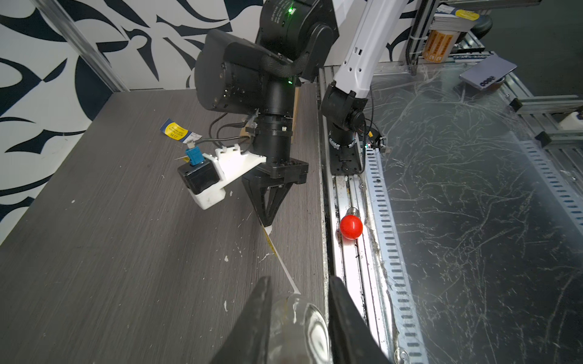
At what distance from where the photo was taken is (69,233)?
0.453 meters

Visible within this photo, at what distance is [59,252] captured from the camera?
16.97 inches

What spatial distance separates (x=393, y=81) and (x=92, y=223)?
873 mm

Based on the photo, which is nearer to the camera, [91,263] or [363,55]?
[363,55]

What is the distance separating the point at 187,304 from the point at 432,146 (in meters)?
0.619

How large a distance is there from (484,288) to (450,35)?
671mm

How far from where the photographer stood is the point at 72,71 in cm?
62.1

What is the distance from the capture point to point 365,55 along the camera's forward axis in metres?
0.359

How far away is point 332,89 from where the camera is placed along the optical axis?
1.330 feet

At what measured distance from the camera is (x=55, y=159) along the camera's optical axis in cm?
56.7

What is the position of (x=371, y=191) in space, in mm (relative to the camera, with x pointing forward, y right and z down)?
(455, 165, 36)

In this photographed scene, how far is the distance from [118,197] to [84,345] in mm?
274

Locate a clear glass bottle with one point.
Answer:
[299, 321]

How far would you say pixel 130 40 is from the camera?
638mm

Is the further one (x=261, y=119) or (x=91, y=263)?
(x=91, y=263)

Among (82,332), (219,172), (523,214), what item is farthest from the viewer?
(523,214)

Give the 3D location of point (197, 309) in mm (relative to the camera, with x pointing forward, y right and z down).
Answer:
(360, -176, 223)

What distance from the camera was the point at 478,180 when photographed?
450 millimetres
